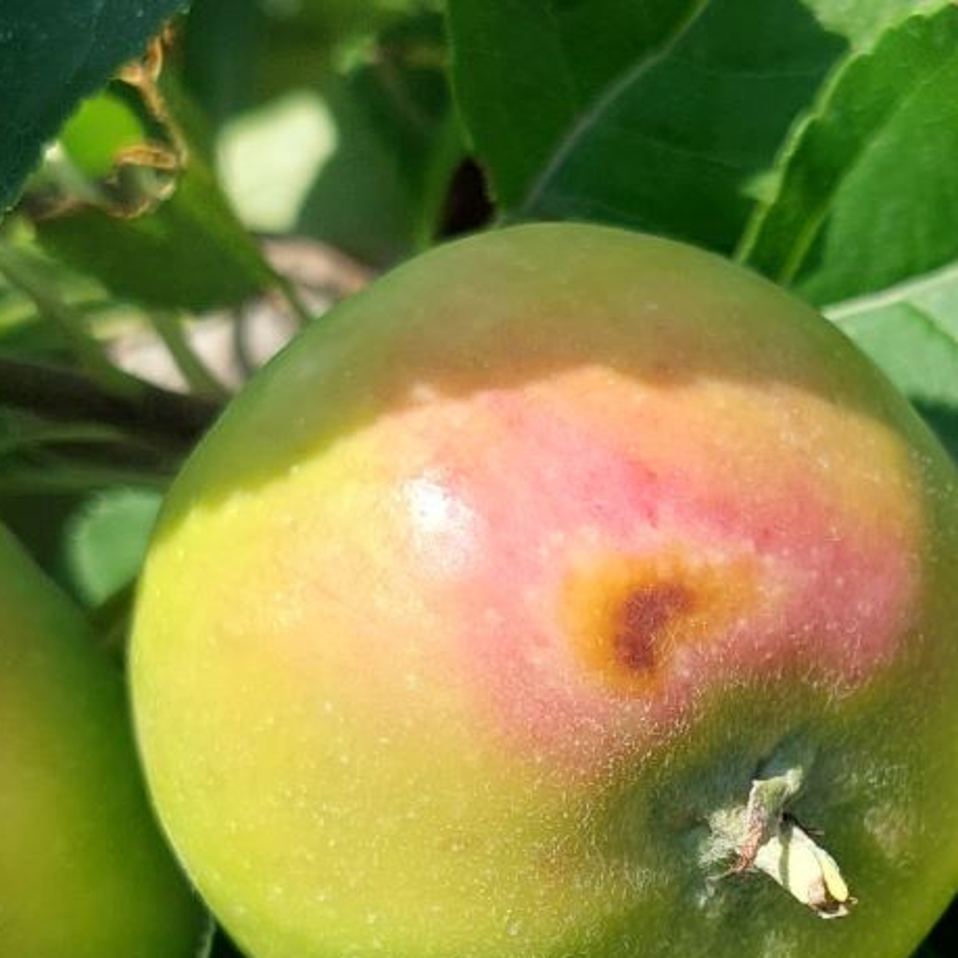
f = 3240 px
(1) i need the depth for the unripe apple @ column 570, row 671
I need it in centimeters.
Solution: The unripe apple @ column 570, row 671 sits about 22.8 centimetres away.
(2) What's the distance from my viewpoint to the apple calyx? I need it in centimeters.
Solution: About 23.2 centimetres from the camera.
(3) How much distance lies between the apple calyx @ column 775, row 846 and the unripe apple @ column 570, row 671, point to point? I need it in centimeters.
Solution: Best guess: 2.0 centimetres.
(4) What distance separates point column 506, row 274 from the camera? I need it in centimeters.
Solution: The camera is 25.0 centimetres from point column 506, row 274.
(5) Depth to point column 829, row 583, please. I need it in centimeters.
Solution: About 23.2 centimetres.
